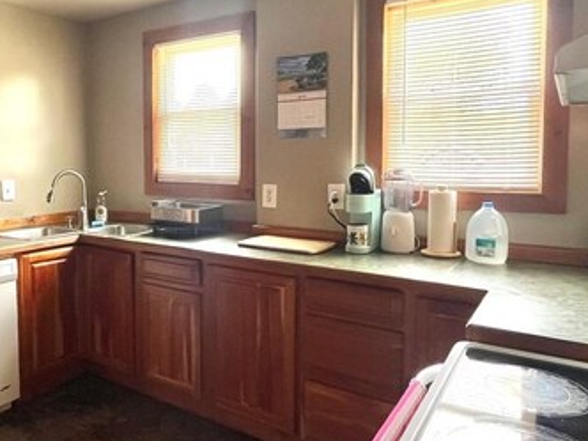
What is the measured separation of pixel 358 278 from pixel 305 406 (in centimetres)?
64

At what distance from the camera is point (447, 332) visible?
6.28ft

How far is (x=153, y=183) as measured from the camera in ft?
11.2

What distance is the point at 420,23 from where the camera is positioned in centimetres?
254

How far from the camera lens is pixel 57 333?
2867 mm

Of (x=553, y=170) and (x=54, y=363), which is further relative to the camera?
(x=54, y=363)

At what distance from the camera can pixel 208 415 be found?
2625 mm

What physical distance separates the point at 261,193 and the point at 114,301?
102 centimetres

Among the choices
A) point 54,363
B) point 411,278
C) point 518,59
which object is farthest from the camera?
point 54,363

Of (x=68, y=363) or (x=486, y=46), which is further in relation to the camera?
(x=68, y=363)

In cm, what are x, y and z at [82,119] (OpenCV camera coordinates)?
(-149, -70, 366)

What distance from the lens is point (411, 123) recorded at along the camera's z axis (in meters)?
2.59

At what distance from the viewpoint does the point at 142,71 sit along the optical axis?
3.43m

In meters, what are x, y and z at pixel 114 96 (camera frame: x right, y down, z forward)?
(-1.23, -0.83, 3.58)

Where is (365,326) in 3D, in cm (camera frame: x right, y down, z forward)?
(27, 42, 209)

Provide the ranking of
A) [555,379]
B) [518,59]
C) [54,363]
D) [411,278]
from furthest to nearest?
[54,363]
[518,59]
[411,278]
[555,379]

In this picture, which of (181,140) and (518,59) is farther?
(181,140)

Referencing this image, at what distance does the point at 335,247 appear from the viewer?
260cm

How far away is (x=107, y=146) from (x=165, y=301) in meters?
1.47

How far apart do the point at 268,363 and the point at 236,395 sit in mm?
268

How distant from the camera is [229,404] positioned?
2509mm

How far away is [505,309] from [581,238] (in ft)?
2.93

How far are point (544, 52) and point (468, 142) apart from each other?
1.45 ft
